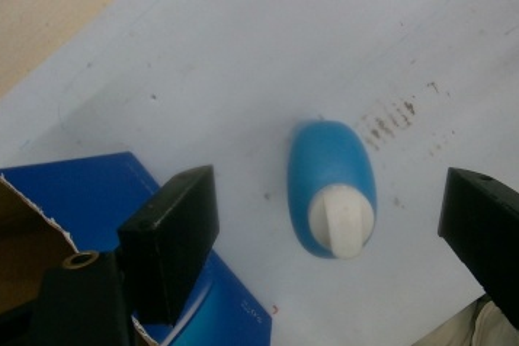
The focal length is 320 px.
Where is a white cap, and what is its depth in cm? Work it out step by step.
Location: (342, 215)
Opposite edges: (315, 198), (366, 239)
Span in the image = √((366 - 315)² + (239 - 198)²) = 65 px
Real span ≈ 3.3 cm
Distance from the camera = focal length · real span / span in the image = 320 · 3.3 / 65 = 16.2 cm
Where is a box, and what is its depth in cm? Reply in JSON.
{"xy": [63, 202], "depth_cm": 20.2}
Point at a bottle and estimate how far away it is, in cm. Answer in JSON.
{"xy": [330, 182], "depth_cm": 17.3}
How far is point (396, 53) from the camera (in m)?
0.327
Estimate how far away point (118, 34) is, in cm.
31.3
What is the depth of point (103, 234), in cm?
21.5
